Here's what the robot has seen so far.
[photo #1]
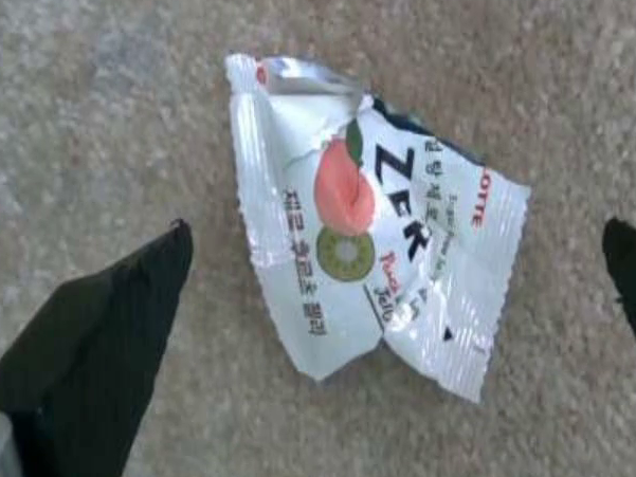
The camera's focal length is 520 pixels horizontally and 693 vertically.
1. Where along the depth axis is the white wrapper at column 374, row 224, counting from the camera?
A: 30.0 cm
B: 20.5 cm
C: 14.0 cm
C: 14.0 cm
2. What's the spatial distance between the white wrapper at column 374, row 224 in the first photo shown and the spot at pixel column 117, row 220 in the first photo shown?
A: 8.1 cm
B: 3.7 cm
A: 8.1 cm
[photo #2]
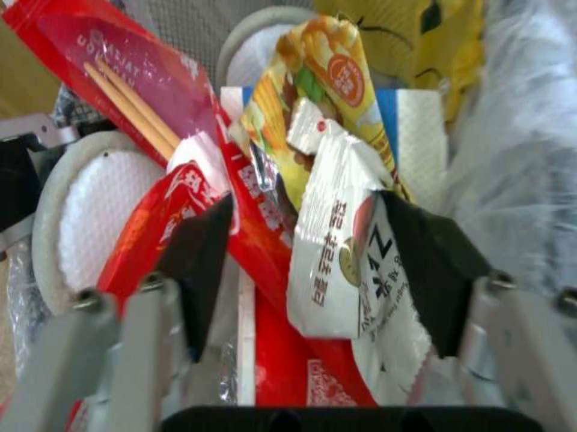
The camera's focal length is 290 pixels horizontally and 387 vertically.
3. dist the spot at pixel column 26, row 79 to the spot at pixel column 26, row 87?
1.3 cm.
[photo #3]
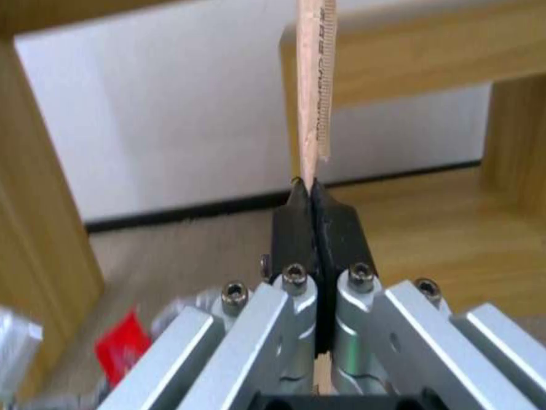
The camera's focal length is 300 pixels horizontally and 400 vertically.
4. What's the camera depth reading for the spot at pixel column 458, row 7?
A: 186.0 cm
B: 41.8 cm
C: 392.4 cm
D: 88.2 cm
B: 41.8 cm
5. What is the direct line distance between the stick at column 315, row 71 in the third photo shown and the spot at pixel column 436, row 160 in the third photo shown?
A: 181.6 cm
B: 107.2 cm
B: 107.2 cm
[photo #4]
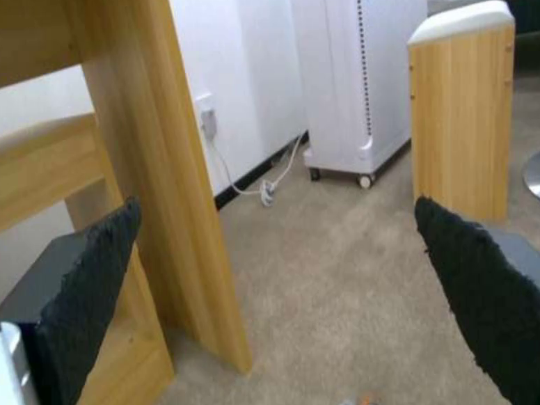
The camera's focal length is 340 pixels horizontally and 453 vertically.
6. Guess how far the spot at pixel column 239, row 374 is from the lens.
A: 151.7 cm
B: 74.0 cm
B: 74.0 cm
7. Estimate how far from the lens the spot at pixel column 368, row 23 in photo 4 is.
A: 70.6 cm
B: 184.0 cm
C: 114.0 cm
C: 114.0 cm
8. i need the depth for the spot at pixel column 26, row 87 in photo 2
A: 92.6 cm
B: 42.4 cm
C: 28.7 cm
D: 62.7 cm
D: 62.7 cm
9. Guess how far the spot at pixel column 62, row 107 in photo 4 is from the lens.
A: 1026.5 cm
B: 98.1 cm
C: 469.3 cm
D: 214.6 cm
B: 98.1 cm
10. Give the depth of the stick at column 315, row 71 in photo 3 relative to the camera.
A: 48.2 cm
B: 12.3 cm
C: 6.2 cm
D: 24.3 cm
B: 12.3 cm
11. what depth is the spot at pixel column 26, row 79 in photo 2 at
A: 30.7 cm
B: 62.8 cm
B: 62.8 cm
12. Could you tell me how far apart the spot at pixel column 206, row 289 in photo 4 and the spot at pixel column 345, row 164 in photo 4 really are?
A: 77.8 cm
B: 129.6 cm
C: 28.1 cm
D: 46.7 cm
A: 77.8 cm
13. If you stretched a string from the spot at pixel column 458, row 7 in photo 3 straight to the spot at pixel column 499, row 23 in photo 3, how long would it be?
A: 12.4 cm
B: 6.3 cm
B: 6.3 cm
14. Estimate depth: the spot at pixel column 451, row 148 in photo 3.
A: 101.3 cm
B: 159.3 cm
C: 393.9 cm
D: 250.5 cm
A: 101.3 cm
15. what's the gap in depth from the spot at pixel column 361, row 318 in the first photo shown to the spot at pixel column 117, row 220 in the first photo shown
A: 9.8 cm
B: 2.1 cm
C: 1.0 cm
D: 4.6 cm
B: 2.1 cm
